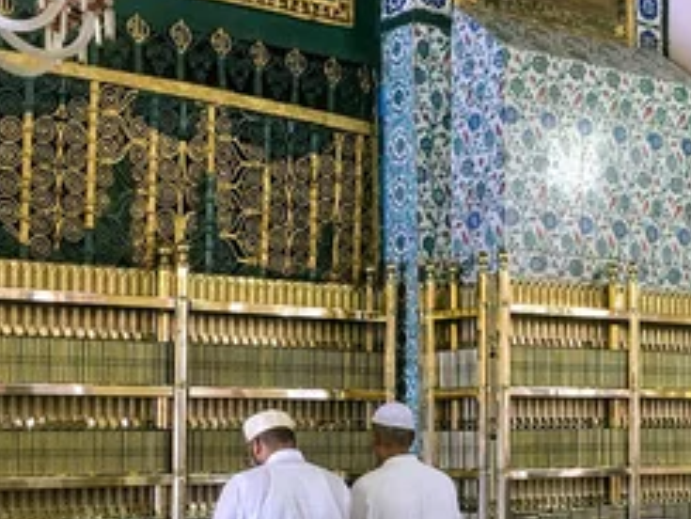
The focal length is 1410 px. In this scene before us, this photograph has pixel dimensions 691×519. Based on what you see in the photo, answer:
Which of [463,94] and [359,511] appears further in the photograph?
[463,94]

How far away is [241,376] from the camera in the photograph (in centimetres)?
524

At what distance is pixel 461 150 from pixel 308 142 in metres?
0.60

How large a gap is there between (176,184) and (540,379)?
1567 mm

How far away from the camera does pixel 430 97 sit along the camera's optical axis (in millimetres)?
5709

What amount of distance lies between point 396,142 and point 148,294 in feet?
4.17

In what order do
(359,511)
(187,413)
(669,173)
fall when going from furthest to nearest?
(669,173) > (187,413) > (359,511)

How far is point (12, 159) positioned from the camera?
5.03 m

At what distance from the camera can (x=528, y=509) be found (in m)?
5.51

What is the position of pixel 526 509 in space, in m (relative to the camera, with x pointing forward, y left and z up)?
(5.51, -0.71, -0.99)

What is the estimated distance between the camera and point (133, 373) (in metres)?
5.02

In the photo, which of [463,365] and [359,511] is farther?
[463,365]

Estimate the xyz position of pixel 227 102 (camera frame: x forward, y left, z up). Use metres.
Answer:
(5.51, 0.44, 0.58)

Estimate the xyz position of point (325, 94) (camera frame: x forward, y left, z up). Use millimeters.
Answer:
(5769, 70, 651)

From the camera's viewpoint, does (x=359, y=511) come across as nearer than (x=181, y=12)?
Yes

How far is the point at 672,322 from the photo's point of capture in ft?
19.7

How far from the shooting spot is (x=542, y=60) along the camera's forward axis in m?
5.63

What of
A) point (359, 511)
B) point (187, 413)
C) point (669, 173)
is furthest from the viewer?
point (669, 173)

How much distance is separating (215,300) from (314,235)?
61 centimetres

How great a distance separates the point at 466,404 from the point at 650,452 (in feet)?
3.05

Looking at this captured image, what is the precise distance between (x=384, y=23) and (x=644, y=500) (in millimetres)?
2250

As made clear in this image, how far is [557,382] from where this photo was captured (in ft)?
18.3

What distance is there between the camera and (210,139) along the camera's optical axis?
5.48 m
